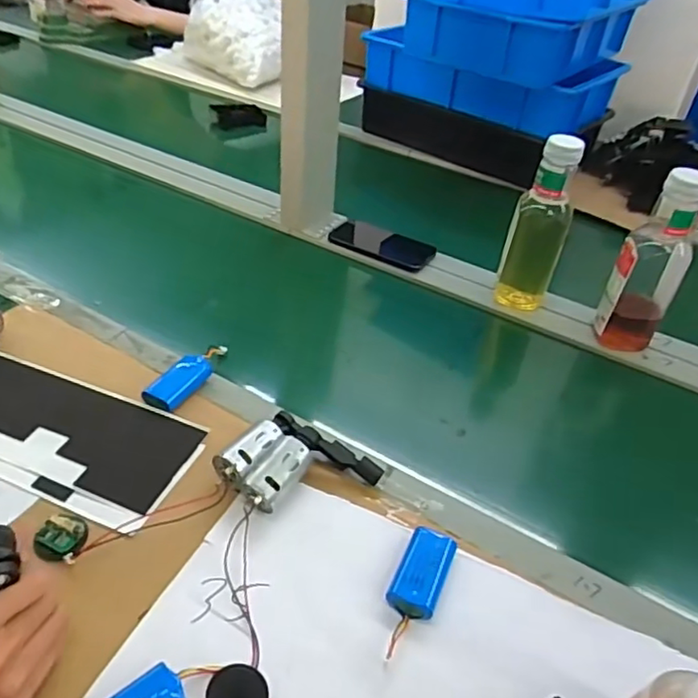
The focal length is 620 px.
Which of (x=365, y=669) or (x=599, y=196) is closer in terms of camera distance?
(x=365, y=669)

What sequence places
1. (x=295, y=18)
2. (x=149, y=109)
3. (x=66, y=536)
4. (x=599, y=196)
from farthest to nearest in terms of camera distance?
(x=149, y=109) → (x=599, y=196) → (x=295, y=18) → (x=66, y=536)

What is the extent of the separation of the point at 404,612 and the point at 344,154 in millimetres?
1014

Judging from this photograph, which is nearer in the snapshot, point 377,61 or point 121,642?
point 121,642

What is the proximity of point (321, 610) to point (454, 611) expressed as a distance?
9.7 cm

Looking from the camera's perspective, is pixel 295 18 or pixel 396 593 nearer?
pixel 396 593

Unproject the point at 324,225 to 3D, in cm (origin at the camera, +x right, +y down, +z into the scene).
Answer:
(-3.6, -18.2, 90.9)

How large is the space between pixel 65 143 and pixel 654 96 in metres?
1.097

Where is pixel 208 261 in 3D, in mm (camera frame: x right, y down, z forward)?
(-265, -166, 1166)

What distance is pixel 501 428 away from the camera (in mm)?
1487

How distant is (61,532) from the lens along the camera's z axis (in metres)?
0.468

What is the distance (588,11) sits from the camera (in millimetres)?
868

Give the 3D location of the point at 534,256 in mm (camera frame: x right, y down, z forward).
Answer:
(217, -108, 728)

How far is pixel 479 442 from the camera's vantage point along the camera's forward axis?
156.4cm

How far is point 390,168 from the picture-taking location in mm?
1232

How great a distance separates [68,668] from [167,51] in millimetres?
1465

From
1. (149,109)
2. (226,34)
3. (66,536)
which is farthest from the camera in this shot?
(149,109)

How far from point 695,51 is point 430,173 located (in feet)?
1.690

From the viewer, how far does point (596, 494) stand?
132.7 centimetres

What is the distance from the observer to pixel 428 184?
119.6cm

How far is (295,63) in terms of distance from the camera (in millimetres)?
761

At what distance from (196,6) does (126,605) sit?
1.367m

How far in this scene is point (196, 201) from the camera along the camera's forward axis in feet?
3.689
